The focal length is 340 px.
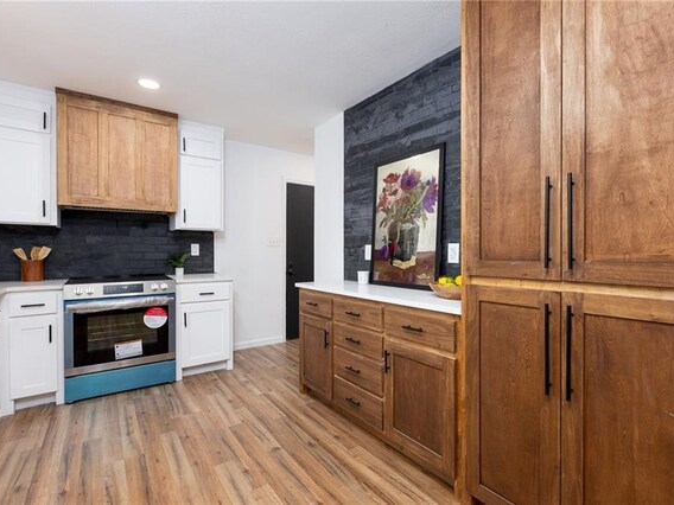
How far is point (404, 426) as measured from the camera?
6.38 feet

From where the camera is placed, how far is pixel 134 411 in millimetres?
2570

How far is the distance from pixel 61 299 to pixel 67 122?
1462mm

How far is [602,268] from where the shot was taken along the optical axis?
3.81ft

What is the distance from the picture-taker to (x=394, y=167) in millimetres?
2728

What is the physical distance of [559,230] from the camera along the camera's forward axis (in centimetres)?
126

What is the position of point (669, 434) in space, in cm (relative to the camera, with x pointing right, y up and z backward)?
(99, -54, -104)

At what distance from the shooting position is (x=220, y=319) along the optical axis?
134 inches

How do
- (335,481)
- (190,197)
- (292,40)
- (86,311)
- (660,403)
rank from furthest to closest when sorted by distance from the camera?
(190,197)
(86,311)
(292,40)
(335,481)
(660,403)

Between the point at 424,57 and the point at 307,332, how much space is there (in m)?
2.21

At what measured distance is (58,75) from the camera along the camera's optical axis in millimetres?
2604

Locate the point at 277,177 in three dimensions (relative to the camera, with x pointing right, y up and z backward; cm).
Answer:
(-78, 99, -451)

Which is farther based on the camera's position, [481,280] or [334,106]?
[334,106]

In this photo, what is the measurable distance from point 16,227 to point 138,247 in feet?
3.08

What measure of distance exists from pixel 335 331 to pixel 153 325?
169cm

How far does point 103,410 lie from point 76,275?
1351 mm

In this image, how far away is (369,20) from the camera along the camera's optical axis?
202cm

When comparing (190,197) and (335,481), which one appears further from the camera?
(190,197)

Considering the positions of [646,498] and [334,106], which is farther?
[334,106]

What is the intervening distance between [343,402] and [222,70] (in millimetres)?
2564

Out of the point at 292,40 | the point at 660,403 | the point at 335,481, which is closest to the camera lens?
the point at 660,403

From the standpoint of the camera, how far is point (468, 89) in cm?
155

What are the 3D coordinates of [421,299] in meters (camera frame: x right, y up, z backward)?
(0.48, -0.26, -1.95)
